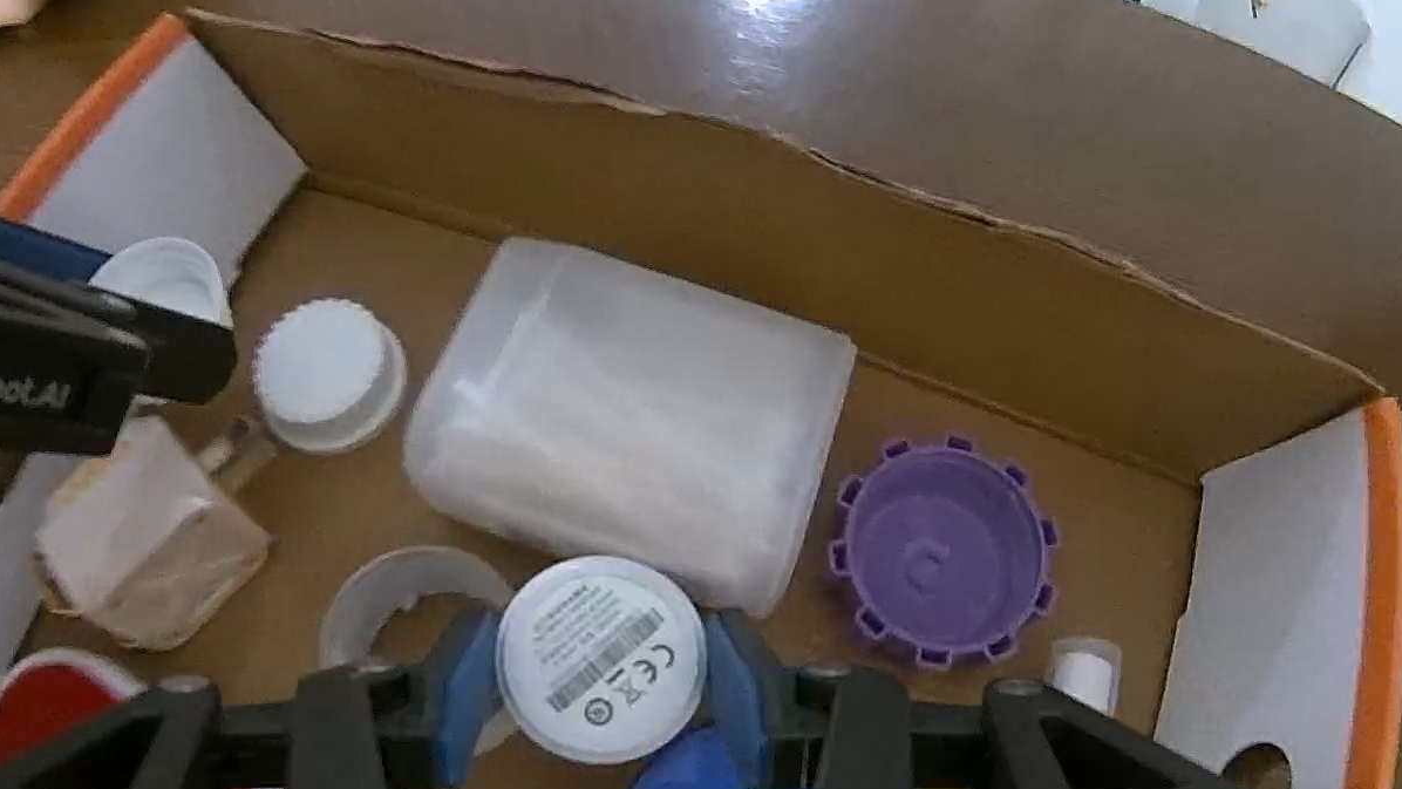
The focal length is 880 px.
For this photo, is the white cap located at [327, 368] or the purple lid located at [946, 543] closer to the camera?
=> The purple lid
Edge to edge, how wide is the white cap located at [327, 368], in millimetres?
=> 40 mm
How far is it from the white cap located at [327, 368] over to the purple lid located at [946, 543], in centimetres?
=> 15.4 cm
